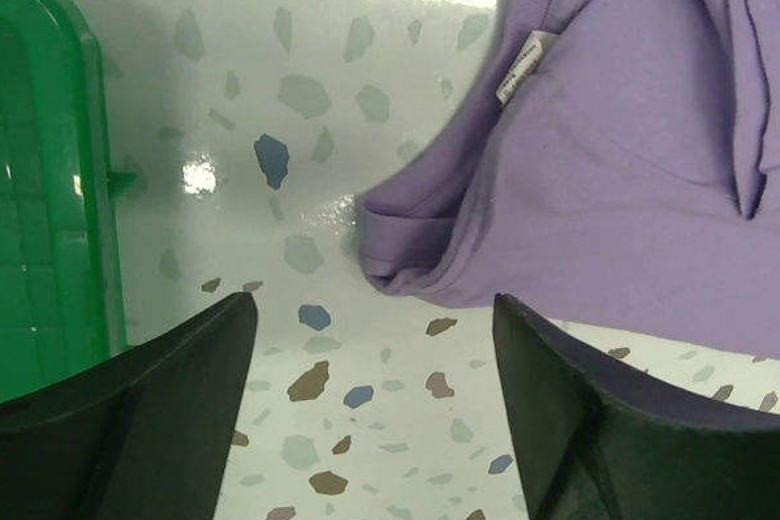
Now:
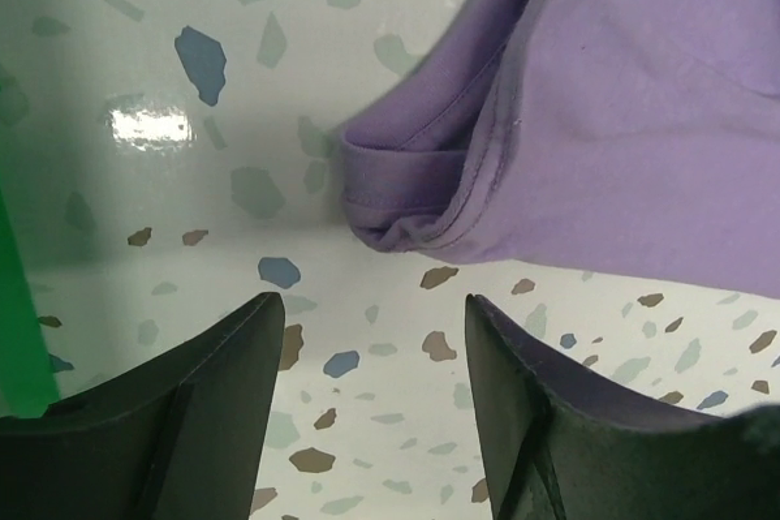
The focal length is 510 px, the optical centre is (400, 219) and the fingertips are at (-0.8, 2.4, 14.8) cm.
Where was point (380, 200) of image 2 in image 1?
[388, 254]
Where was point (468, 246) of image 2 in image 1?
[455, 294]
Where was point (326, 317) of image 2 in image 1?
[348, 355]
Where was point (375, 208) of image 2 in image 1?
[384, 260]
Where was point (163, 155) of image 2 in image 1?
[236, 225]
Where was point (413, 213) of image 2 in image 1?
[413, 265]
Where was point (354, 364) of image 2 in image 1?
[369, 397]
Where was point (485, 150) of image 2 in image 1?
[469, 220]
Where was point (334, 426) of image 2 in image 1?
[348, 452]
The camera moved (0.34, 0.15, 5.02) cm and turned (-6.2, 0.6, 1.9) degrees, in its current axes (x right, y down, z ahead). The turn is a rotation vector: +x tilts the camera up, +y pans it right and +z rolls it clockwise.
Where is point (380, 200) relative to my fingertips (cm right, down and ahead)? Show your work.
In image 1: (388, 254)
Lens distortion: small
Corrected for the turn = (388, 254) rotated by (6.2, -0.6, -1.9) degrees = (383, 199)
Shift in x = 383 - 380 = 3 px, too small to triangulate
Estimated depth: about 16.8 cm
Right of the camera = (x - centre x) * depth / focal length = (380 - 400) * 16.8 / 510 = -0.7 cm
Down from the camera = (y - centre y) * depth / focal length = (200 - 219) * 16.8 / 510 = -0.6 cm
From the fingertips = (right, down, depth) - fingertips = (-0.7, -0.6, 16.8) - (-0.8, 2.4, 14.8) = (0.1, -3.0, 2.0) cm
If I closed now, would that point be between the fingertips? no
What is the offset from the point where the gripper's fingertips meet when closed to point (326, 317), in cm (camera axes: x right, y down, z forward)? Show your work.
In image 1: (348, 355)
Lens distortion: small, but the point shifts too little to triangulate reliably
Estimated depth: about 19.3 cm
Right of the camera = (x - centre x) * depth / focal length = (326 - 400) * 19.3 / 510 = -2.8 cm
Down from the camera = (y - centre y) * depth / focal length = (317 - 219) * 19.3 / 510 = 3.7 cm
From the fingertips = (right, down, depth) - fingertips = (-2.8, 3.7, 19.3) - (-0.8, 2.4, 14.8) = (-2.0, 1.3, 4.5) cm
If I closed now, would that point be between the fingertips? no
